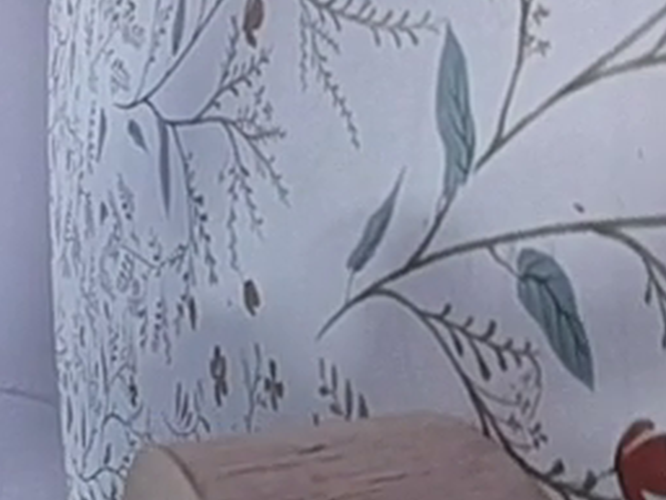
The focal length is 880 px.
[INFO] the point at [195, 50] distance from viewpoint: 27.9 centimeters
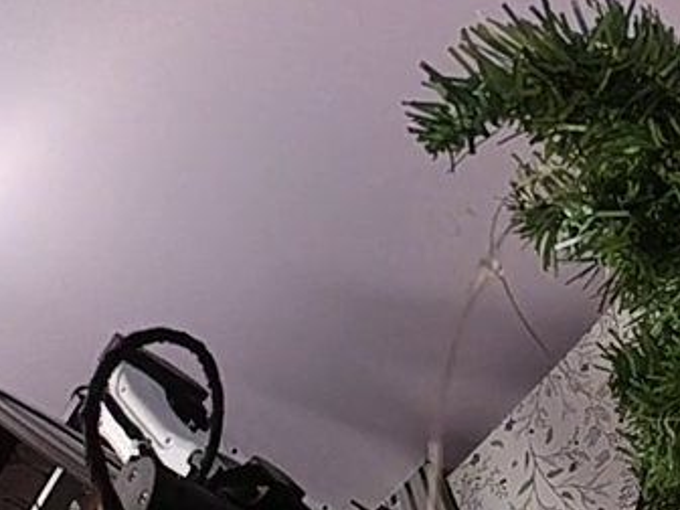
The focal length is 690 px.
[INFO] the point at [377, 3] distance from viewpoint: 77.2 centimeters
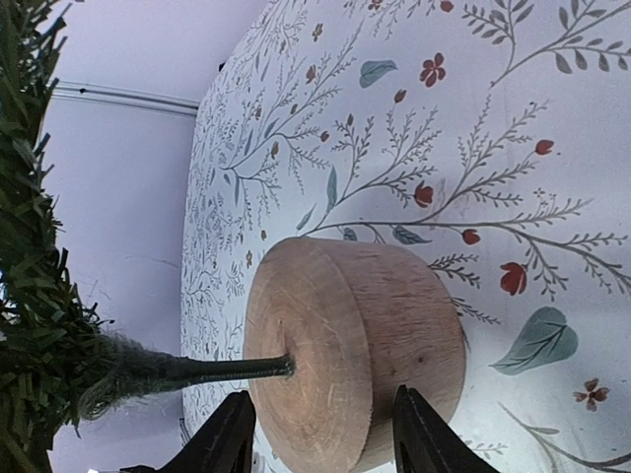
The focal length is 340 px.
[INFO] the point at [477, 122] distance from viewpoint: 11.9 centimeters
